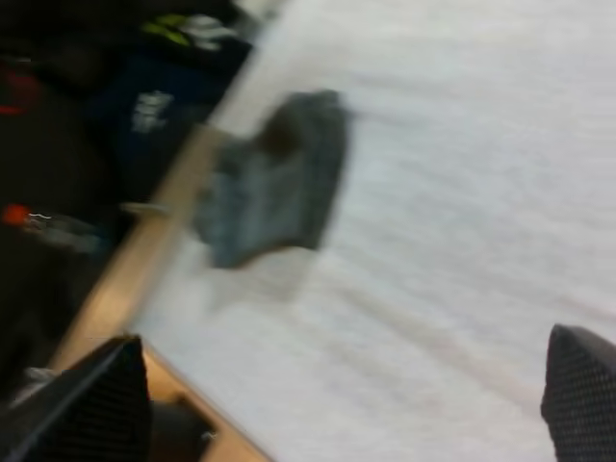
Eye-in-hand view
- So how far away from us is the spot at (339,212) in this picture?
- 52 cm.
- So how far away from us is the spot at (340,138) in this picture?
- 55 cm.
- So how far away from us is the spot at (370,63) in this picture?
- 56 cm.
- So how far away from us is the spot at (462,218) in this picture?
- 43 cm.
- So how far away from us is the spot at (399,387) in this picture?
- 41 cm.
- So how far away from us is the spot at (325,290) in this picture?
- 49 cm.
